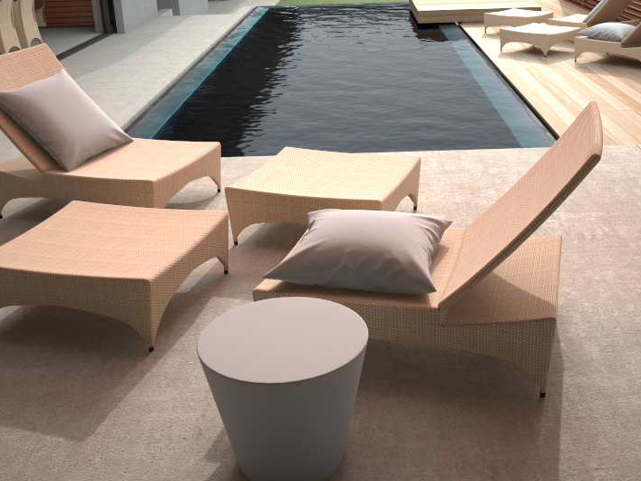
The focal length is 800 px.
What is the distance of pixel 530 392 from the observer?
263cm

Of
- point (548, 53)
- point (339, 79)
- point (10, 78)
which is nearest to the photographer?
point (10, 78)

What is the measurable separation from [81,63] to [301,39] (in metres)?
3.20

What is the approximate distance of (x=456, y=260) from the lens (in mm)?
2939

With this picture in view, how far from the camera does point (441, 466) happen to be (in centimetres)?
233

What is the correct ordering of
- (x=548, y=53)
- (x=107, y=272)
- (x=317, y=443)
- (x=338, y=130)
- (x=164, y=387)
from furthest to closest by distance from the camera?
(x=548, y=53) → (x=338, y=130) → (x=107, y=272) → (x=164, y=387) → (x=317, y=443)

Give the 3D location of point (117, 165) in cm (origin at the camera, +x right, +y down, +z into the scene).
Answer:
(-107, -40, 428)

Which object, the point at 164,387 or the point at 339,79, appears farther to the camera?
the point at 339,79

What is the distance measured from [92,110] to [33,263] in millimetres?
1600

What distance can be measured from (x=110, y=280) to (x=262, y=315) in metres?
0.81

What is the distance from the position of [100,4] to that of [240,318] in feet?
38.9

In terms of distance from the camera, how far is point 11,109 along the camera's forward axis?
4.18 m

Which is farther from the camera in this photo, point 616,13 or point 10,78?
point 616,13

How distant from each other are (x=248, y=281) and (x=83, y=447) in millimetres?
1165

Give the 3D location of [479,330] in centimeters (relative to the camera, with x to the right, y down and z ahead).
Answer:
(51, 29, 257)

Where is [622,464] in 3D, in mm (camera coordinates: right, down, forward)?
(858, 633, 2287)

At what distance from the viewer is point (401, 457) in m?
2.38

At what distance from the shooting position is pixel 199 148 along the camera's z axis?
14.6 ft

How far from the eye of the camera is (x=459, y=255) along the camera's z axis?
2.96 m

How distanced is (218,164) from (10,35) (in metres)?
7.46

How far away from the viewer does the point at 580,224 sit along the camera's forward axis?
392 centimetres

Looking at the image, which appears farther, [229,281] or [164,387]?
[229,281]

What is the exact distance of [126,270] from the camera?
3.00 meters
